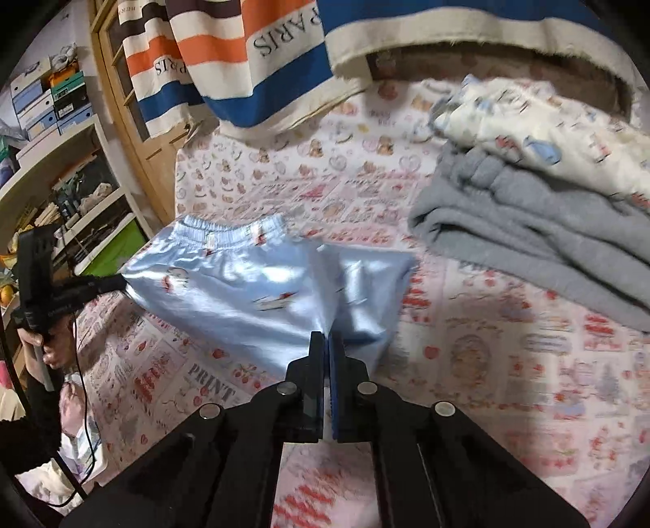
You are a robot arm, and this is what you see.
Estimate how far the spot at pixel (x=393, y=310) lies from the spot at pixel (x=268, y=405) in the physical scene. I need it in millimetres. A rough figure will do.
112 mm
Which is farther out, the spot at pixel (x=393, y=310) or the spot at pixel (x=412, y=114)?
the spot at pixel (x=412, y=114)
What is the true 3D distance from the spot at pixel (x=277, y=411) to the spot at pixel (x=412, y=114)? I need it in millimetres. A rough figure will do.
384 mm
